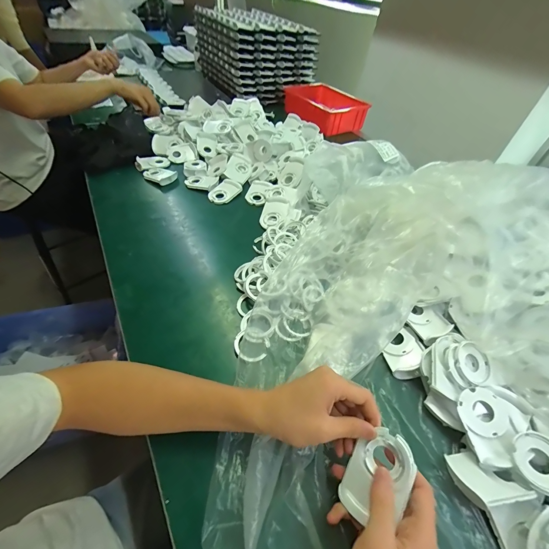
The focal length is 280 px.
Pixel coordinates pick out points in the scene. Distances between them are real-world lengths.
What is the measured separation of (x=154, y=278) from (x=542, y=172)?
2.297 ft

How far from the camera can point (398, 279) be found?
403 millimetres

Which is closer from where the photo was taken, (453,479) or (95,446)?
(453,479)

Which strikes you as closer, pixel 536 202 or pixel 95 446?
pixel 536 202

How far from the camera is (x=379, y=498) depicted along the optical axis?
0.238 metres

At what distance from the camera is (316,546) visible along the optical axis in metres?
0.263

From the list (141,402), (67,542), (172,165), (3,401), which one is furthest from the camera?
(172,165)

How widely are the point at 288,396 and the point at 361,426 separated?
3.10 inches

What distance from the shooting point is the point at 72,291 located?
4.514ft

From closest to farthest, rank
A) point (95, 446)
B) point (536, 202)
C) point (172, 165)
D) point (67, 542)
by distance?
1. point (67, 542)
2. point (536, 202)
3. point (172, 165)
4. point (95, 446)

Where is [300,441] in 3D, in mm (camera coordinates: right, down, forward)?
(26, 161, 266)

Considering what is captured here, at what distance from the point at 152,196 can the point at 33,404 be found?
50.3cm

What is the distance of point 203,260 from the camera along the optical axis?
1.726 ft

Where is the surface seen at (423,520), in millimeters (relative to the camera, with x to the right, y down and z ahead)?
(126, 208, 233)

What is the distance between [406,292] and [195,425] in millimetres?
319

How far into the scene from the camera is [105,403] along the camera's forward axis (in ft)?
0.951

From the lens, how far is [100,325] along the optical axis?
3.901 ft

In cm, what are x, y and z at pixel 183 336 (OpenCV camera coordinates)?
(-13.3, 9.1, 40.6)

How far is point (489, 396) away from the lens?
1.104ft

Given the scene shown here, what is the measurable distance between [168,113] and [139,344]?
75.2 cm

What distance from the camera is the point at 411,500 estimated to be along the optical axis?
9.91 inches

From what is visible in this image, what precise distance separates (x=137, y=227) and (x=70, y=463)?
2.714ft
